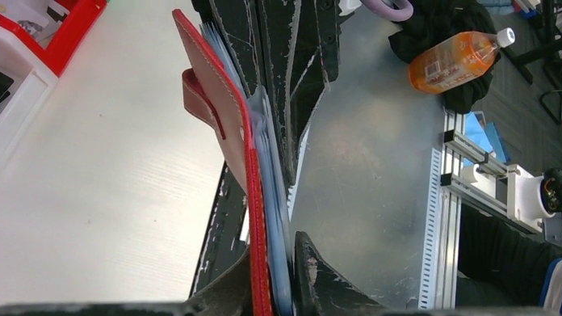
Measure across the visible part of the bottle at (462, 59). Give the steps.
Real size ≈ 9.6 cm
Endpoints: (452, 37), (472, 79)
Size in the image = √((472 - 452)² + (79 - 37)²) = 47 px
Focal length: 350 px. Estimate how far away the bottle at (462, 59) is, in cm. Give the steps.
Distance from the camera = focal length · real size / size in the image = 350 · 9.6 / 47 = 71.5 cm
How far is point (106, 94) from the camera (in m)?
0.44
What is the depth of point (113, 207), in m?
0.43
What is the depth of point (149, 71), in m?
0.48
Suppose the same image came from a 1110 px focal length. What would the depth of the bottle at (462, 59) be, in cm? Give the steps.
Distance from the camera = focal length · real size / size in the image = 1110 · 9.6 / 47 = 226.7 cm
